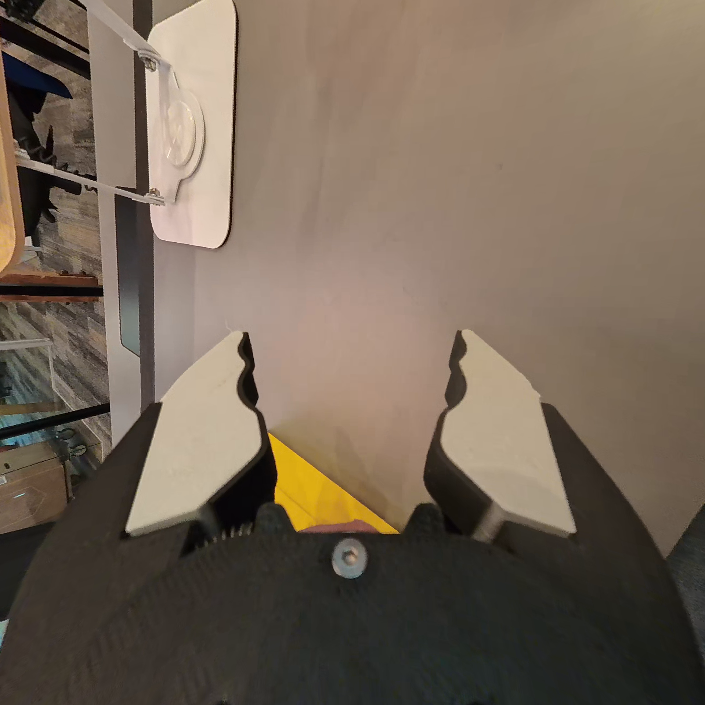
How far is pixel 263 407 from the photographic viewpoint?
339 mm

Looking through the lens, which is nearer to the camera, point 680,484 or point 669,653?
point 669,653

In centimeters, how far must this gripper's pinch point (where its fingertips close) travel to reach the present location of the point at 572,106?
16.9

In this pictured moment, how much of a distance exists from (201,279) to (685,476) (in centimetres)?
44.8

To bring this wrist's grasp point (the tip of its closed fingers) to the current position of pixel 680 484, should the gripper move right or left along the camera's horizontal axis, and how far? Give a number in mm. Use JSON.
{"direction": "right", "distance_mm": 175}

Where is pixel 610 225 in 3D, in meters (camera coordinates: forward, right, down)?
(0.158, 0.137, -0.068)

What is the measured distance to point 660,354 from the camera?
0.15 m

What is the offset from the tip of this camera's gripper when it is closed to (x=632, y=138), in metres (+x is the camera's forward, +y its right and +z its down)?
(0.005, 0.140, -0.097)

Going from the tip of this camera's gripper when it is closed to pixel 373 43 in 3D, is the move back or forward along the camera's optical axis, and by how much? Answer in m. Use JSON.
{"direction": "forward", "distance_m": 0.067}

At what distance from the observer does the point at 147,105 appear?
0.36 meters

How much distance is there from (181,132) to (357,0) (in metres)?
0.22

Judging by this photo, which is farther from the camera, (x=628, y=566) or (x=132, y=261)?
(x=132, y=261)

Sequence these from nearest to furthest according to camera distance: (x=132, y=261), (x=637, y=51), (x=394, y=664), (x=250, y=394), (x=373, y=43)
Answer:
(x=394, y=664)
(x=250, y=394)
(x=637, y=51)
(x=373, y=43)
(x=132, y=261)

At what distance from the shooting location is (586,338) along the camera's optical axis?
6.72 inches

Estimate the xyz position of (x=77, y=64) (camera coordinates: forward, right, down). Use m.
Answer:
(1.341, -1.246, -1.305)

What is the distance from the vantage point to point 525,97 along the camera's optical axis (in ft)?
0.55

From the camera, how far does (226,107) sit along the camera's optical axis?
292 mm

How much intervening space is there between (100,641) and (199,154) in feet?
1.30

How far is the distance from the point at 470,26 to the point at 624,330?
0.654 feet

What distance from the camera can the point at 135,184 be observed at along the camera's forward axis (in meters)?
0.42

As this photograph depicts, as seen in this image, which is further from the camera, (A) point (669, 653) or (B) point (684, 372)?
(B) point (684, 372)

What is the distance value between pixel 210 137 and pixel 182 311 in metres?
0.21

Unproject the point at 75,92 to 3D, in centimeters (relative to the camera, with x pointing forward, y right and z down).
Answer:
(198.6, -186.2, -174.7)

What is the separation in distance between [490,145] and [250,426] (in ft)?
0.69

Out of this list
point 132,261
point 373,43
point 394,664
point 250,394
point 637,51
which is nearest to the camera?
point 394,664

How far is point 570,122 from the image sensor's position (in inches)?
6.30

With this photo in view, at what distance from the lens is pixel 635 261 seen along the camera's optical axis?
15.4 centimetres
